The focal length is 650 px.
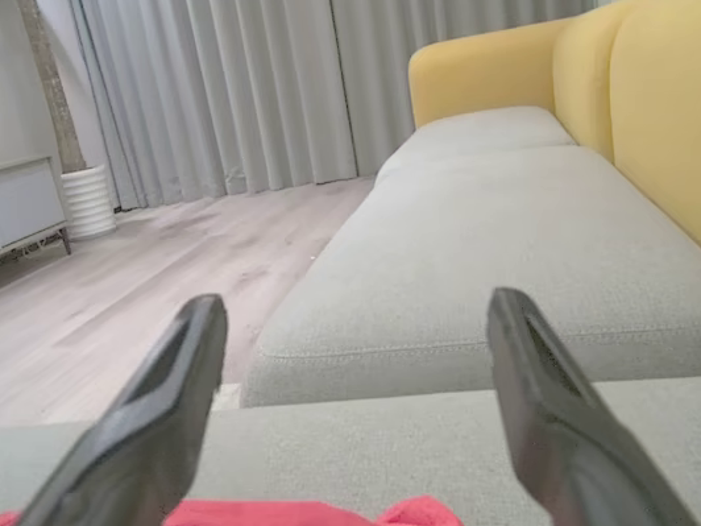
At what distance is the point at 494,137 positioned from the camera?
196.3 centimetres

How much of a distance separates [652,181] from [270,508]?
1.091 m

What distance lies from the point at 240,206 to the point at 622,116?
2.596m

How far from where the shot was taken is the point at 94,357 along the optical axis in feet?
5.806

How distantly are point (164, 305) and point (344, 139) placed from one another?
2135mm

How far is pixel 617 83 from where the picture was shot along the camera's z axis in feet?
4.819

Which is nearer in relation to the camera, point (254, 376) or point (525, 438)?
point (525, 438)

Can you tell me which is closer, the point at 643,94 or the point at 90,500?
the point at 90,500

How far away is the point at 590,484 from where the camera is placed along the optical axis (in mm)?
74

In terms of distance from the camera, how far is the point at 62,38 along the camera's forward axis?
3819 mm

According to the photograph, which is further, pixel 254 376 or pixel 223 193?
pixel 223 193

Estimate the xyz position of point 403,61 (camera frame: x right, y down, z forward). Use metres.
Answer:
(0.310, -1.179, 3.781)

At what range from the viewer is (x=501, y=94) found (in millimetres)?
2841

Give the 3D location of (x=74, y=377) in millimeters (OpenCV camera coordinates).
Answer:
(-710, 295, 1661)

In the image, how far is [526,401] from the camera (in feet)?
0.285

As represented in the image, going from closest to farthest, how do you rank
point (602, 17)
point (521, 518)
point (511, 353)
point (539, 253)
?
point (511, 353) → point (521, 518) → point (539, 253) → point (602, 17)

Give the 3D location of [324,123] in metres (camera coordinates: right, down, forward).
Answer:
(-0.159, -0.855, 3.963)

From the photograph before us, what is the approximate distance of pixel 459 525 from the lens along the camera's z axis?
0.304 meters

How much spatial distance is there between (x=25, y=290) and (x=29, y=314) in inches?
17.11

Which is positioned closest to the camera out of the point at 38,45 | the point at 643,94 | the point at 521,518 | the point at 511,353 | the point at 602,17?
the point at 511,353

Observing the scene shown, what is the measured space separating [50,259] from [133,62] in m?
1.496

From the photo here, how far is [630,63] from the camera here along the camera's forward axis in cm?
130.9

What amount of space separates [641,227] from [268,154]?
133.55 inches
